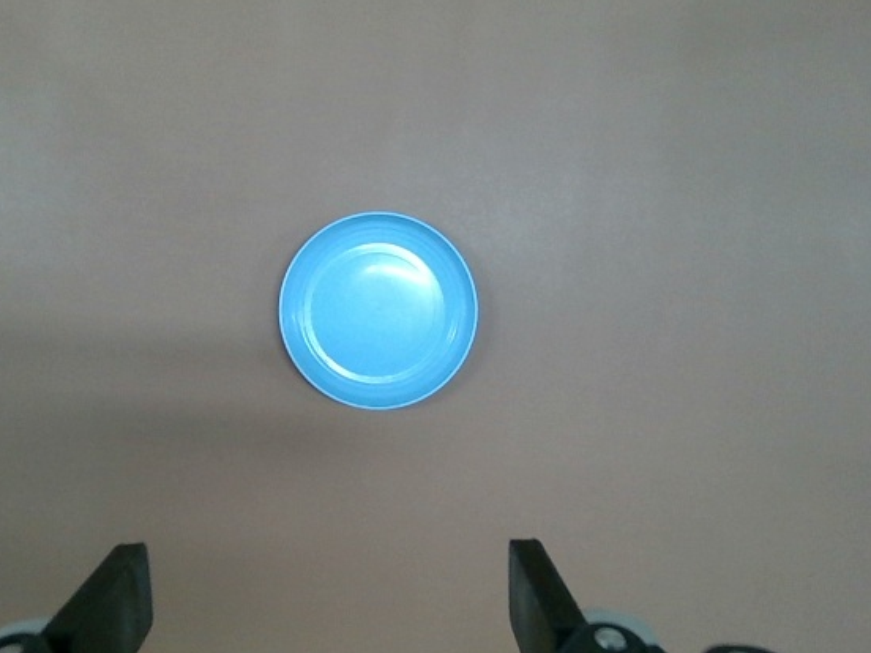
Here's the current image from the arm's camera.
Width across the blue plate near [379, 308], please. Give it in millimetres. 197 mm, roughly.
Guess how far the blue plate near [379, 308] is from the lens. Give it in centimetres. Close to 62.7 cm.
